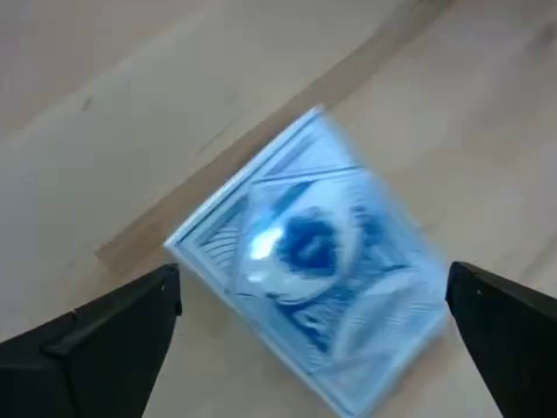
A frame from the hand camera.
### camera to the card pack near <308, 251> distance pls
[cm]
In this image, the depth of the card pack near <308, 251> is roughly 12.2cm.

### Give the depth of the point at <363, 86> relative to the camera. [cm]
Looking through the camera, the point at <363, 86> is about 14.9cm away.

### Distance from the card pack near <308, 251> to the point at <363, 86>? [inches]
Measured in 3D, the distance from the point at <363, 86> to the card pack near <308, 251> is 2.8in.

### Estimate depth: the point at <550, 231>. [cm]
Along the camera's viewing axis, the point at <550, 231> is 17.8cm out.

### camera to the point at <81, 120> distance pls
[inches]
The range from the camera to the point at <81, 120> is 4.8in.

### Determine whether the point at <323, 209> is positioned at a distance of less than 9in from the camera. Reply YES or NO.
YES

